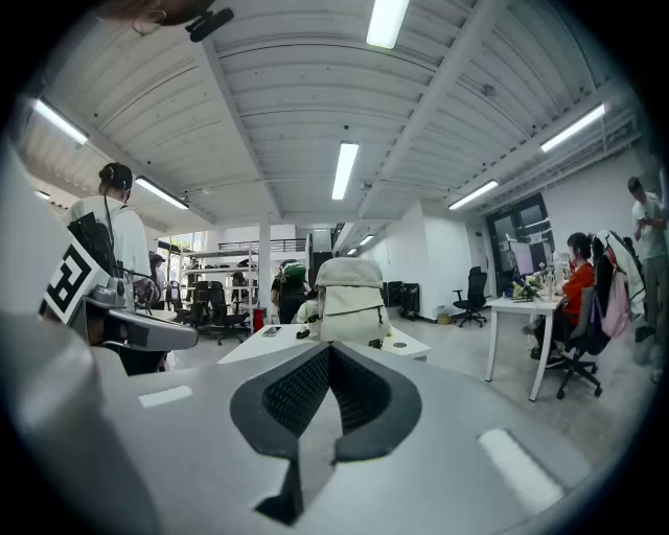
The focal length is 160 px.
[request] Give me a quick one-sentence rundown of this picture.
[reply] It's a fisheye view past a dark gripper into a bright workshop-style office, with people around, desks, office chairs and a pale bag on a white table.
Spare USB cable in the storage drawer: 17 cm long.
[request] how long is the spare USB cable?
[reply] 17 cm
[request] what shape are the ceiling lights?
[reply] They're long, thin rectangles.
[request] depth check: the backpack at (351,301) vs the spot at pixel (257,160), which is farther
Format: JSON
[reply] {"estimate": "spot at pixel (257,160)"}
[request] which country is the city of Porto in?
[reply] Portugal
